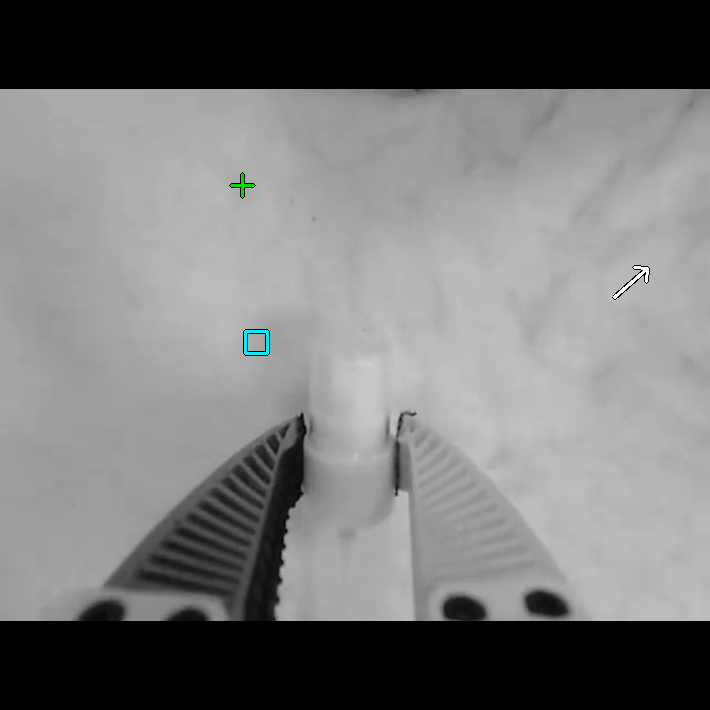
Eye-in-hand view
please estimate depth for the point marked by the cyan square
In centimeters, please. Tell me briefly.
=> Somewhere near 14.8 centimeters.
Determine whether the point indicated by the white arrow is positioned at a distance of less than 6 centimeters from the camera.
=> no
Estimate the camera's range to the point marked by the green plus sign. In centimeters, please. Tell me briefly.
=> Close to 14.5 centimeters.
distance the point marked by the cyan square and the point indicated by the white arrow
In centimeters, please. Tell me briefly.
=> 11.0 centimeters or so.
